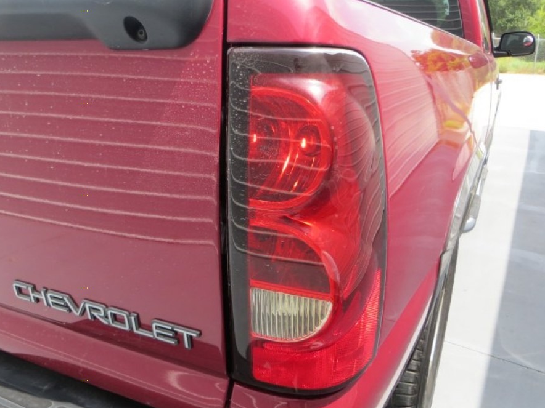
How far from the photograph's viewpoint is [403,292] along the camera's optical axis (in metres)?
1.28

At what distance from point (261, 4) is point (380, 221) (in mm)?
475

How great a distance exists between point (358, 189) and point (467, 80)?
1411 mm

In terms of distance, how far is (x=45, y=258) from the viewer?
125 centimetres

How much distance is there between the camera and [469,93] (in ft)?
7.21

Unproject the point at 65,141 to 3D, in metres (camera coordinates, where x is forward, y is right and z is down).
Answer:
(1.11, -0.44, -0.13)

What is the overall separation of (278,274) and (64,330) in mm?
652

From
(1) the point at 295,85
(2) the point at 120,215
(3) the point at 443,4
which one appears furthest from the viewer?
(3) the point at 443,4

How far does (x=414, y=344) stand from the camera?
1.50m

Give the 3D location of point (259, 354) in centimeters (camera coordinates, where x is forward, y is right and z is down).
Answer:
(104, -3, 31)

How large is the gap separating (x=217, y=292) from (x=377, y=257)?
332mm

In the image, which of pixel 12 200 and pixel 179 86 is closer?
pixel 179 86

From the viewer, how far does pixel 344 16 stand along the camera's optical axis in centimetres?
96

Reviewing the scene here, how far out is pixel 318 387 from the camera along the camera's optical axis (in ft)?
3.39

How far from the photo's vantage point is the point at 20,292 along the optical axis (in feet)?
4.40

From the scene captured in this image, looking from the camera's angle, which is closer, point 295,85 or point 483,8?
point 295,85

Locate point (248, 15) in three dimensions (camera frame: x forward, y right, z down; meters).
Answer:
(0.90, -0.04, -0.33)

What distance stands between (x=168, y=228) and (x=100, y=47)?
0.38 metres

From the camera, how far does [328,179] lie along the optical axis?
0.93 m

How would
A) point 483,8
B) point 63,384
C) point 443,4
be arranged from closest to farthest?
point 63,384 → point 443,4 → point 483,8

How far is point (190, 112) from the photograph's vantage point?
959 millimetres

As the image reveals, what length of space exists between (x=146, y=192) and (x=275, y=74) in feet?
1.18
